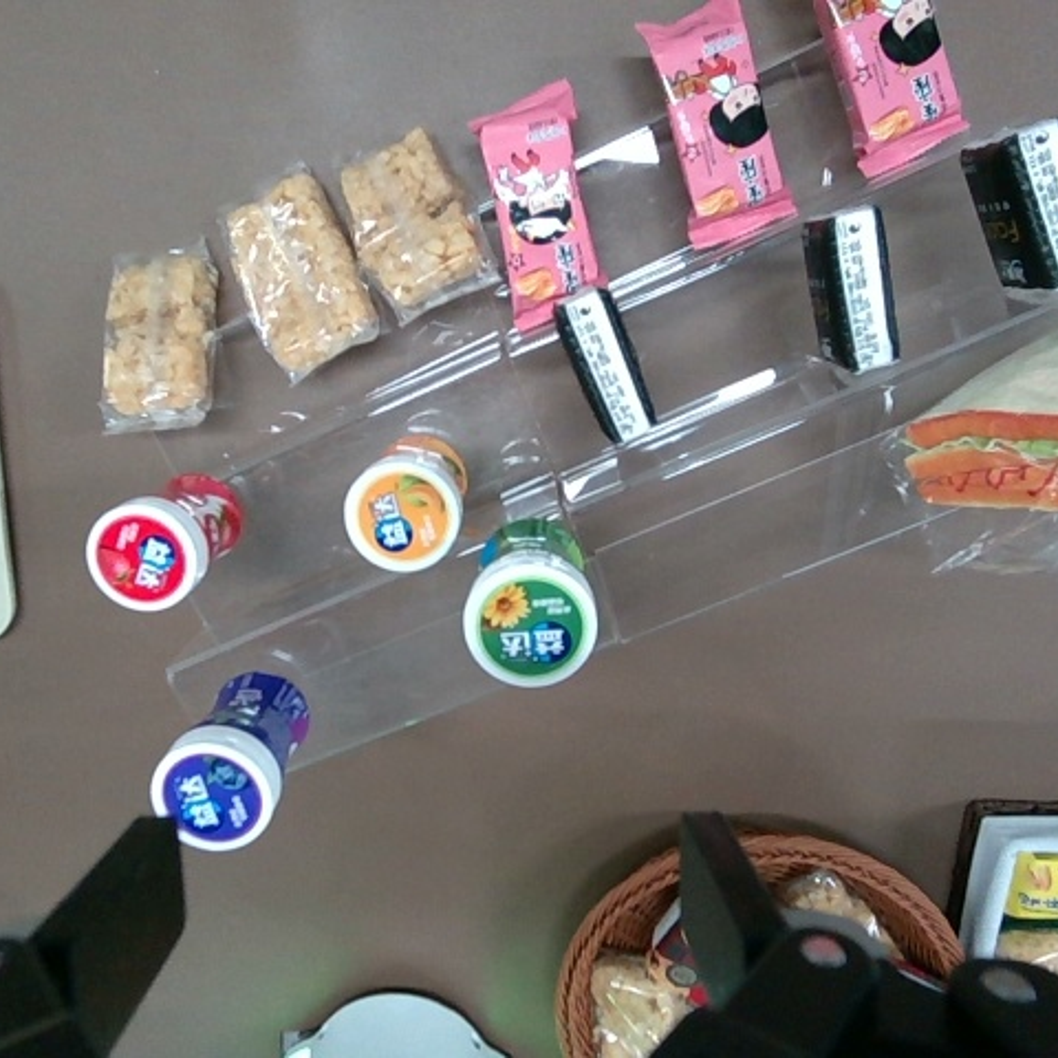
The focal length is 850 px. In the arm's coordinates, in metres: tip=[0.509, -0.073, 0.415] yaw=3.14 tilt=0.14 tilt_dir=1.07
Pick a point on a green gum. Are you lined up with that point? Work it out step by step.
Green gum: at (532, 613)
Going straight down, the gripper lands at: (520, 455)
Offset right in the picture ≈ 0.012 m
Offset up in the picture ≈ -0.028 m
Picture right, in the arm's axes = (cos(yaw), sin(yaw)) = (cos(3.14), sin(3.14)) = (-1.000, 0.002)
Picture up, in the arm's axes = (-sin(yaw), cos(yaw)) = (-0.002, -1.000)
Move = offset right × picture right + offset up × picture up = 0.012 × (-1.000, 0.002) + (-0.028) × (-0.002, -1.000) = (-0.012, 0.028) m
New position = tip + move = (0.509, -0.073) + (-0.012, 0.028) = (0.497, -0.045) m
Length of the move = √((-0.012)² + 0.028²) = 0.030 m
Lined up (within 0.02 m)? 0.030 ≥ 0.02, so no
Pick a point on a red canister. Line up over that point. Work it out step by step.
Red canister: at (153, 547)
Going straight down, the gripper lands at: (520, 455)
Offset right in the picture ≈ -0.172 m
Offset up in the picture ≈ -0.015 m
Picture right, in the arm's axes = (cos(yaw), sin(yaw)) = (cos(3.14), sin(3.14)) = (-1.000, 0.002)
Picture up, in the arm's axes = (-sin(yaw), cos(yaw)) = (-0.002, -1.000)
Move = offset right × picture right + offset up × picture up = -0.172 × (-1.000, 0.002) + (-0.015) × (-0.002, -1.000) = (0.172, 0.015) m
New position = tip + move = (0.509, -0.073) + (0.172, 0.015) = (0.681, -0.058) m
Length of the move = √(0.172² + 0.015²) = 0.173 m
Lined up to begin with (within 0.02 m)? 0.173 ≥ 0.02, so no
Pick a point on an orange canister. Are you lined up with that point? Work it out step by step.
Orange canister: at (406, 501)
Going straight down, the gripper lands at: (520, 455)
Offset right in the picture ≈ -0.048 m
Offset up in the picture ≈ 0.005 m, ignoring height (the point only appears below the landing spot because of the viewpoint)
Picture right, in the arm's axes = (cos(yaw), sin(yaw)) = (cos(3.14), sin(3.14)) = (-1.000, 0.002)
Picture up, in the arm's axes = (-sin(yaw), cos(yaw)) = (-0.002, -1.000)
Move = offset right × picture right + offset up × picture up = -0.048 × (-1.000, 0.002) + 0.005 × (-0.002, -1.000) = (0.048, -0.005) m
New position = tip + move = (0.509, -0.073) + (0.048, -0.005) = (0.557, -0.078) m
Length of the move = √(0.048² + (-0.005)²) = 0.048 m
Lined up (within 0.02 m)? 0.048 ≥ 0.02, so no
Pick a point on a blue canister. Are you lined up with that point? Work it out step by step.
Blue canister: at (228, 772)
Going straight down, the gripper lands at: (520, 455)
Offset right in the picture ≈ -0.122 m
Offset up in the picture ≈ -0.101 m
Picture right, in the arm's axes = (cos(yaw), sin(yaw)) = (cos(3.14), sin(3.14)) = (-1.000, 0.002)
Picture up, in the arm's axes = (-sin(yaw), cos(yaw)) = (-0.002, -1.000)
Move = offset right × picture right + offset up × picture up = -0.122 × (-1.000, 0.002) + (-0.101) × (-0.002, -1.000) = (0.122, 0.101) m
New position = tip + move = (0.509, -0.073) + (0.122, 0.101) = (0.631, 0.028) m
Length of the move = √(0.122² + 0.101²) = 0.158 m
Lined up (within 0.02 m)? 0.158 ≥ 0.02, so no
